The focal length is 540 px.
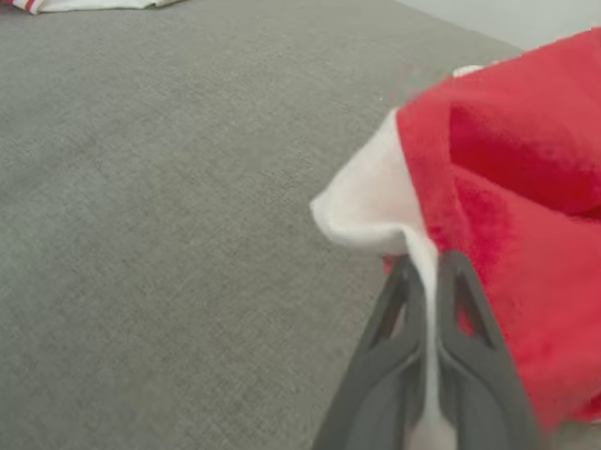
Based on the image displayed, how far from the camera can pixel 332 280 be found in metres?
0.232

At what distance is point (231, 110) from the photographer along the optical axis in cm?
34.6

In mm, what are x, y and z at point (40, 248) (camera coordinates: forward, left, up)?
(274, 111, -11)

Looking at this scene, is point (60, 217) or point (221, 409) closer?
point (221, 409)

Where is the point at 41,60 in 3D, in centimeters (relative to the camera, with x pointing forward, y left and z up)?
(42.7, 17.0, 11.2)

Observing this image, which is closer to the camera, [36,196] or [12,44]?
[36,196]

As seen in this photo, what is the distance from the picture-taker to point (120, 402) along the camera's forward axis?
205 millimetres

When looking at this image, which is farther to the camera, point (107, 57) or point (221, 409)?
point (107, 57)

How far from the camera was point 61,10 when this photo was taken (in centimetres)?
49.4

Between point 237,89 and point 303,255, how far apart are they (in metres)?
0.161

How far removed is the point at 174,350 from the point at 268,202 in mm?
87

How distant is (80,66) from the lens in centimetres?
41.1

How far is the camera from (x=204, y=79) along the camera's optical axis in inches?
14.92

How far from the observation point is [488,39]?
1.469 feet

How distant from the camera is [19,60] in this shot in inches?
16.97

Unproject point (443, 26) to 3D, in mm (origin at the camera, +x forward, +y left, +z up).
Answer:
(477, -128, 182)

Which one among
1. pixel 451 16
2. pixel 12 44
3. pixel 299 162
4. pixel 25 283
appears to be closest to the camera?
pixel 25 283

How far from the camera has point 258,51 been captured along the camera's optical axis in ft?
1.356

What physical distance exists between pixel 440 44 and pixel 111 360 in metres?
0.344

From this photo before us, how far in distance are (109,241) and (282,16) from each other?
28.4 centimetres

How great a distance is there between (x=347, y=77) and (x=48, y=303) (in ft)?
0.740

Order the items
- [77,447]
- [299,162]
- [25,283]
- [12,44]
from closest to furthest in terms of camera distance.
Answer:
[77,447]
[25,283]
[299,162]
[12,44]

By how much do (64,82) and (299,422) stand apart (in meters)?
0.300
